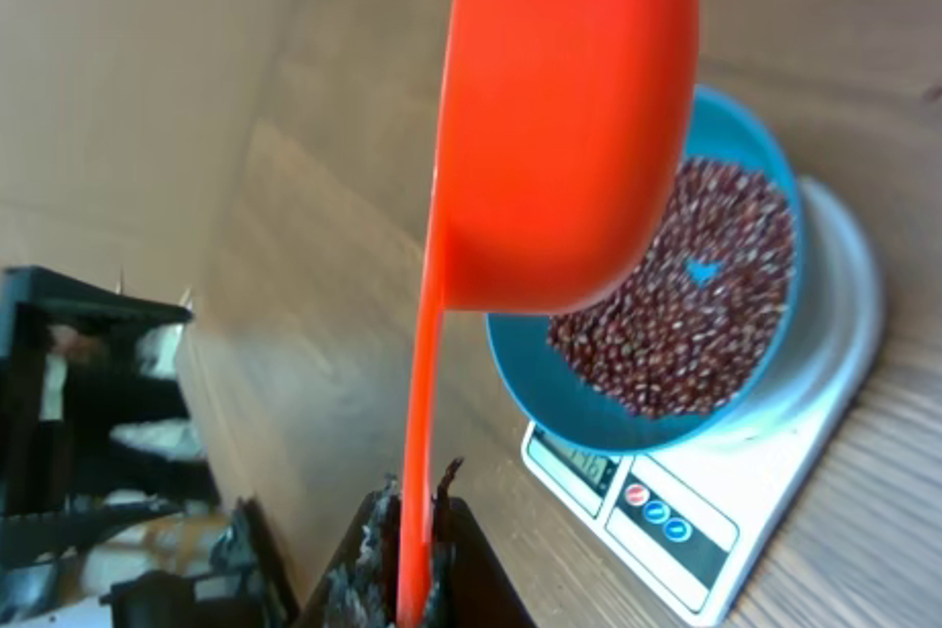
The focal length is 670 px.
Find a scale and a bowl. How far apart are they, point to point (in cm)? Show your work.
Scale: pixel (679, 504), depth ≈ 33.9 cm
Bowl: pixel (581, 414), depth ≈ 32.9 cm
Difference in the image plane ≈ 7.2 cm
Depth difference = 33.9 - 32.9 = 1.0 cm
Straight-line distance = √(difference in the image plane² + depth difference²) = √(7.2² + 1.0²) = 7.3 cm
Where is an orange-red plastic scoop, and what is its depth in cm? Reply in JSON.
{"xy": [571, 46], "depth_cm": 8.5}
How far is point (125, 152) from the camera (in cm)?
90.9
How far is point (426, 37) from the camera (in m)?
0.656
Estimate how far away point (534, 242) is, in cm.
9.1
